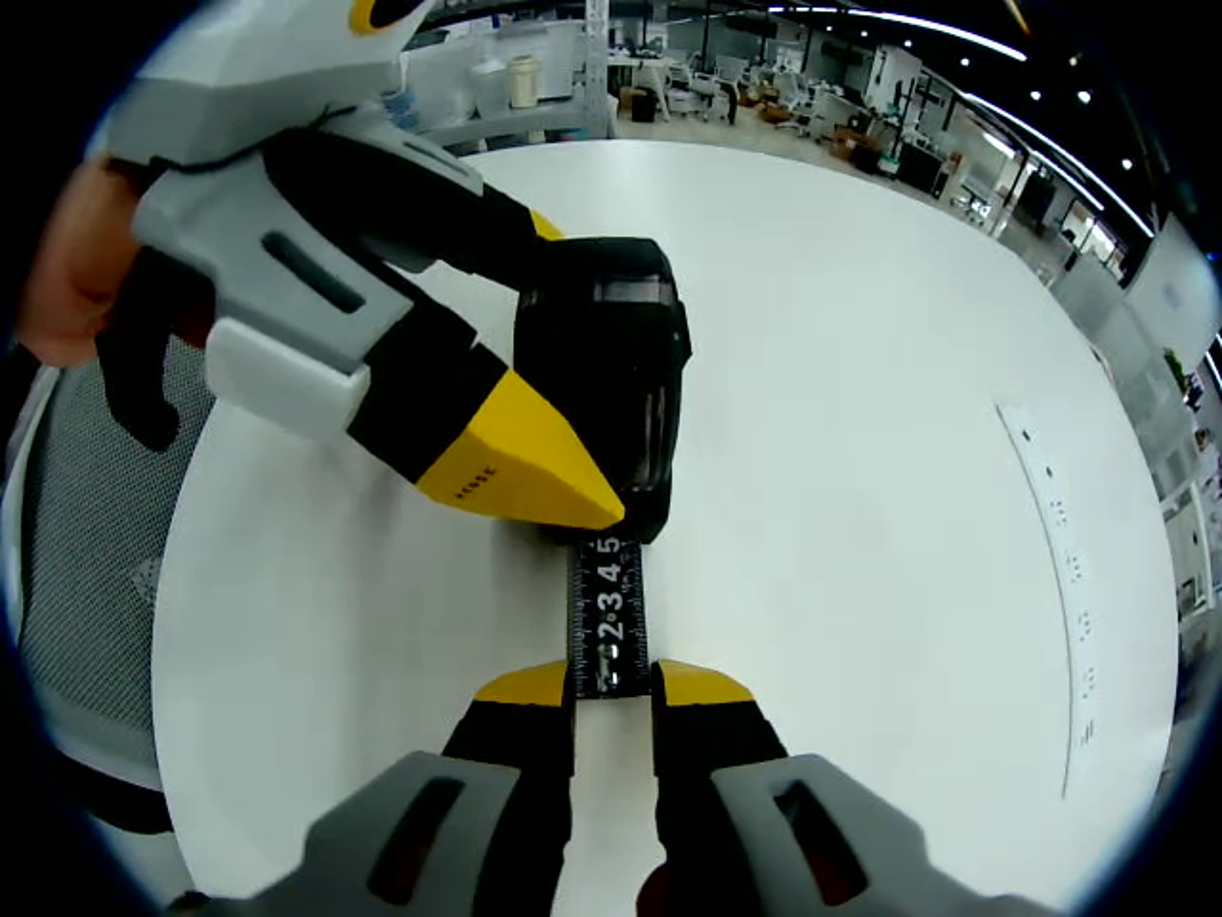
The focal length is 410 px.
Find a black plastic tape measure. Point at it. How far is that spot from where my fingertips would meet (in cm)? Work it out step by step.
Where the fingertips would meet: at (631, 656), depth ≈ 12.5 cm
Black plastic tape measure: at (608, 650), depth ≈ 11.3 cm
Forward = object depth - fingertip depth = 11.3 - 12.5 = -1.2 cm
Right of the fingertips ≈ -0.7 cm
Down from the fingertips ≈ -0.8 cm
Straight-line distance = √(forward² + right² + down²) = √((-1.2)² + (-0.7)² + (-0.8)²) = 1.6 cm
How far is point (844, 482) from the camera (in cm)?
16.2
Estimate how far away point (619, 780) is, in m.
0.11
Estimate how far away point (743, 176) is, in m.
0.34
